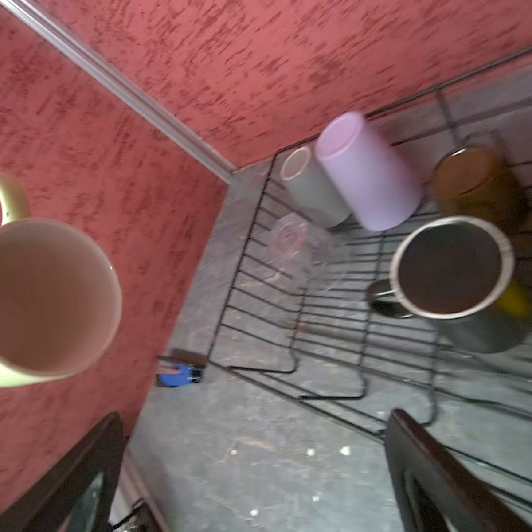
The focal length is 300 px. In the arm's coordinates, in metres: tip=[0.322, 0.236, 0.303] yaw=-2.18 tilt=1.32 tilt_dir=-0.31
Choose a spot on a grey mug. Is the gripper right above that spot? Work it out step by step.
Grey mug: pixel (313, 189)
Where the gripper would land: (519, 489)
Offset right in the picture ≈ -0.052 m
Offset up in the picture ≈ 0.319 m
Picture right, in the arm's axes = (cos(yaw), sin(yaw)) = (cos(-2.18), sin(-2.18)) = (-0.572, -0.820)
Picture up, in the arm's axes = (-sin(yaw), cos(yaw)) = (0.820, -0.572)
Move = offset right * picture right + offset up * picture up = -0.052 * (-0.572, -0.820) + 0.319 * (0.820, -0.572) = (0.291, -0.140) m
New position = tip + move = (0.322, 0.236) + (0.291, -0.140) = (0.613, 0.096) m
Distance to move = sqrt(0.291^2 + (-0.140)^2) = 0.323 m
Lined up (within 0.02 m)? 0.323 >= 0.02, so no
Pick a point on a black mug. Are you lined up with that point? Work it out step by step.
Black mug: pixel (451, 271)
Where the gripper would land: (519, 489)
Offset right in the picture ≈ 0.048 m (measured in the arm's xy plane; from this camera angle, the point appears left of the landing spot)
Offset up in the picture ≈ 0.114 m
Picture right, in the arm's axes = (cos(yaw), sin(yaw)) = (cos(-2.18), sin(-2.18)) = (-0.572, -0.820)
Picture up, in the arm's axes = (-sin(yaw), cos(yaw)) = (0.820, -0.572)
Move = offset right * picture right + offset up * picture up = 0.048 * (-0.572, -0.820) + 0.114 * (0.820, -0.572) = (0.066, -0.105) m
New position = tip + move = (0.322, 0.236) + (0.066, -0.105) = (0.388, 0.131) m
Distance to move = sqrt(0.066^2 + (-0.105)^2) = 0.124 m
Lined up (within 0.02 m)? 0.124 >= 0.02, so no
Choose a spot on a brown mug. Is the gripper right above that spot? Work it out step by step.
Brown mug: pixel (475, 180)
Where the gripper would land: (519, 489)
Offset right in the picture ≈ 0.095 m (measured in the arm's xy plane; from this camera angle, the point appears left of the landing spot)
Offset up in the picture ≈ 0.189 m
Picture right, in the arm's axes = (cos(yaw), sin(yaw)) = (cos(-2.18), sin(-2.18)) = (-0.572, -0.820)
Picture up, in the arm's axes = (-sin(yaw), cos(yaw)) = (0.820, -0.572)
Move = offset right * picture right + offset up * picture up = 0.095 * (-0.572, -0.820) + 0.189 * (0.820, -0.572) = (0.101, -0.186) m
New position = tip + move = (0.322, 0.236) + (0.101, -0.186) = (0.423, 0.050) m
Distance to move = sqrt(0.101^2 + (-0.186)^2) = 0.212 m
Lined up (within 0.02 m)? 0.212 >= 0.02, so no
